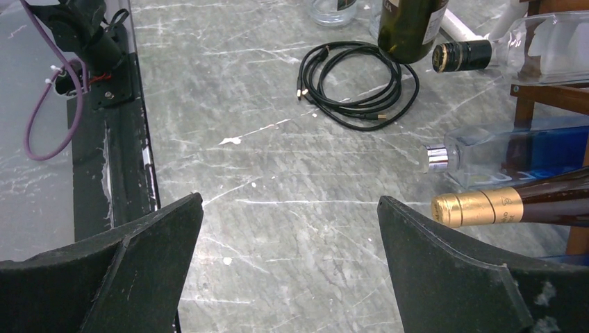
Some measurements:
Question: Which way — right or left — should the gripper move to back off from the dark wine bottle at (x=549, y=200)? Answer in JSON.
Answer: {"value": "left"}

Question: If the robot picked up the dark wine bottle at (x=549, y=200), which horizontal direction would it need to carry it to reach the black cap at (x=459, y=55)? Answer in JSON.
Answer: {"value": "left"}

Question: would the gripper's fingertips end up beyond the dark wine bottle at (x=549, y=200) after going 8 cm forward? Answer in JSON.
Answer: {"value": true}

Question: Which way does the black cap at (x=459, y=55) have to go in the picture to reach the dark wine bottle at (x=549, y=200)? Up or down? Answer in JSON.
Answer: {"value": "down"}

